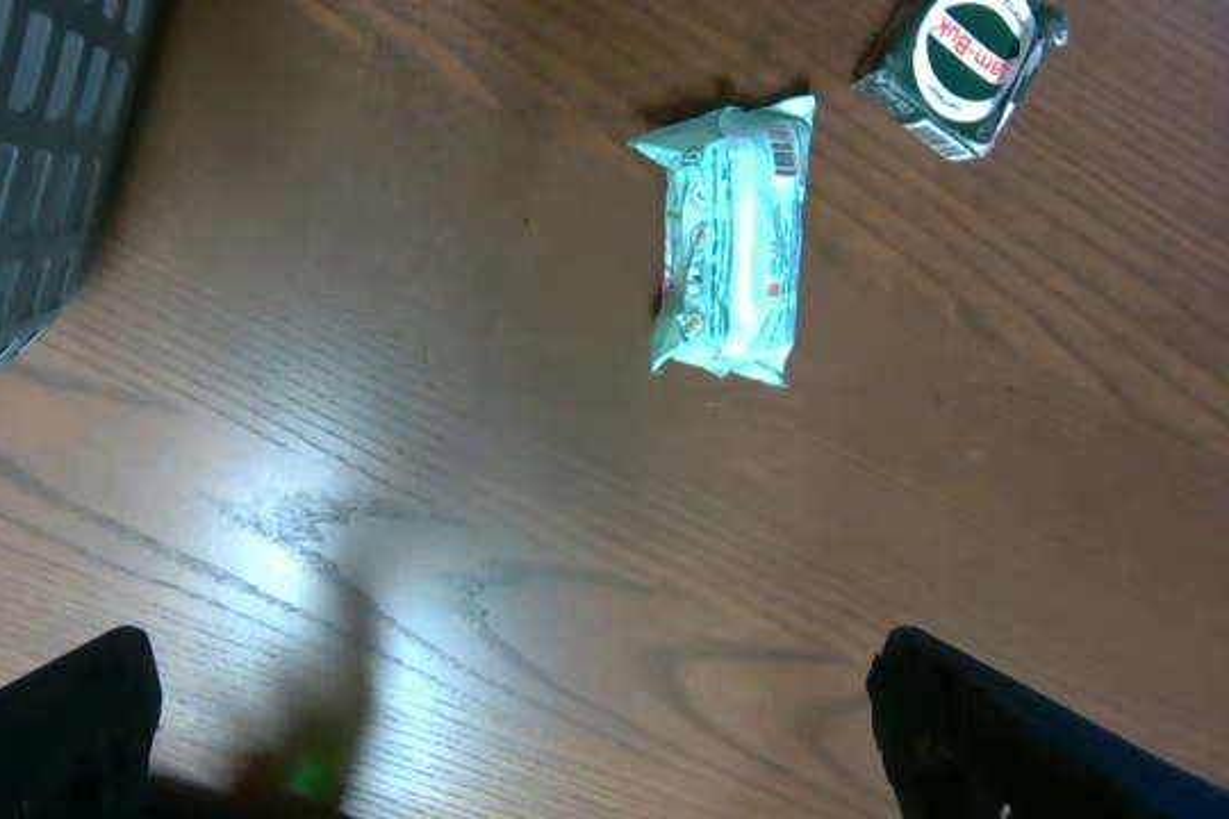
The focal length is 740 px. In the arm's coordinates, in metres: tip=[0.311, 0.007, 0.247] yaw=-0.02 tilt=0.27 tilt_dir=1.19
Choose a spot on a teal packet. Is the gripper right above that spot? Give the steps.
Teal packet: at (733, 155)
Going straight down, the gripper lands at: (452, 373)
Error right in the picture ~ 0.113 m
Error up in the picture ~ 0.095 m
Picture right, in the arm's axes = (cos(yaw), sin(yaw)) = (cos(-0.02), sin(-0.02)) = (1.000, -0.020)
Picture up, in the arm's axes = (-sin(yaw), cos(yaw)) = (0.020, 1.000)
Move = error right * picture right + error up * picture up = 0.113 * (1.000, -0.020) + 0.095 * (0.020, 1.000) = (0.115, 0.093) m
Goal = tip + move = (0.311, 0.007) + (0.115, 0.093) = (0.426, 0.100) m
Distance to move = sqrt(0.115**2 + 0.093**2) = 0.148 m
Lined up (within 0.02 m)? 0.148 >= 0.02, so no
